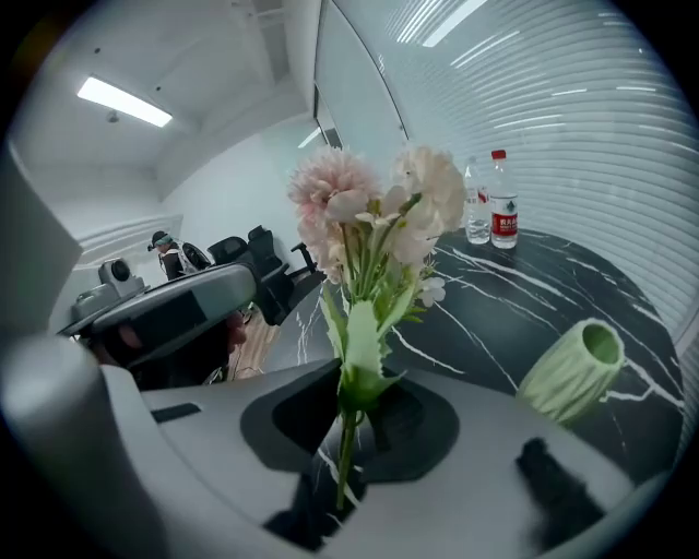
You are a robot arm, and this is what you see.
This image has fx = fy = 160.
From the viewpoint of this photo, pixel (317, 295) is 18.5 in away.
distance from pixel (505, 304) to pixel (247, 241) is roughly 125.9 in
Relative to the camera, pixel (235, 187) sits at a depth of 85.2 in.
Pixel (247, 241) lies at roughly 100.2 in from the camera.
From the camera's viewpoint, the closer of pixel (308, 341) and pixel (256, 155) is pixel (308, 341).
